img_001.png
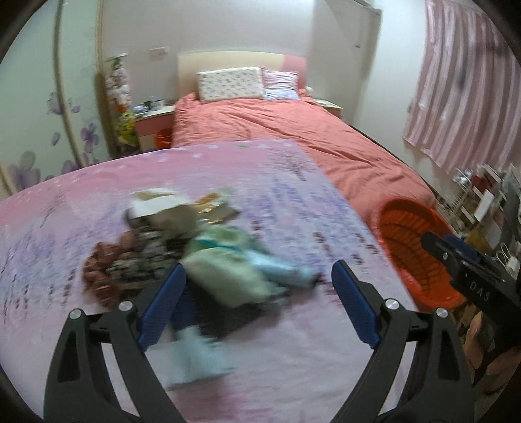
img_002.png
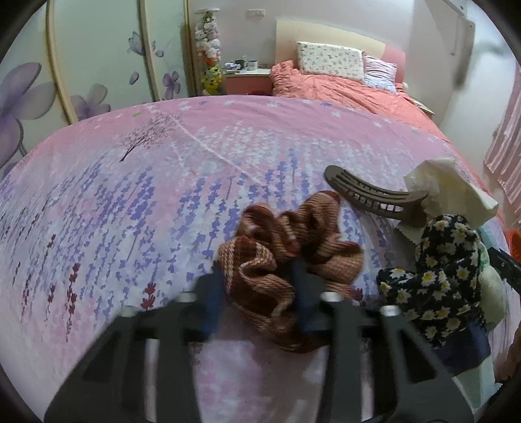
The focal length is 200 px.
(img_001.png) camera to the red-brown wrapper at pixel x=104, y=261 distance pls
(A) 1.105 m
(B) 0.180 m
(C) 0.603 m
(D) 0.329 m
B
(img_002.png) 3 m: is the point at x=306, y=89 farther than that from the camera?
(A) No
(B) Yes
A
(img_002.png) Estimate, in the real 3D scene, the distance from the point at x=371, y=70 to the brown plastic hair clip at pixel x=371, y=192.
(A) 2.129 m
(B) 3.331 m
A
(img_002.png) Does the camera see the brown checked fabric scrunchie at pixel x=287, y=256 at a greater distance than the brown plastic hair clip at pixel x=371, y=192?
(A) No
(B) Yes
A
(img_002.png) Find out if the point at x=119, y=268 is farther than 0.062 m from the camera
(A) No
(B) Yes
B
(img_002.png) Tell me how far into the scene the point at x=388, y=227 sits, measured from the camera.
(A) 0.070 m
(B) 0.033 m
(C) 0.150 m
C
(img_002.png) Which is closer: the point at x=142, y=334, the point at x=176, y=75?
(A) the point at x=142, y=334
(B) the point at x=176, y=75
A
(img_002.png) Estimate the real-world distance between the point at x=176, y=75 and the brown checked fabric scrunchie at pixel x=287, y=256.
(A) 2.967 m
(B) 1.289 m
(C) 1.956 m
C
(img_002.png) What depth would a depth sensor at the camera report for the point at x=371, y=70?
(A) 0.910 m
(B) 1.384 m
B
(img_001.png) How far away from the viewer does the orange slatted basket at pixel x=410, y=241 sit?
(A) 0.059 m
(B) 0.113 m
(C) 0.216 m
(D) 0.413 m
D
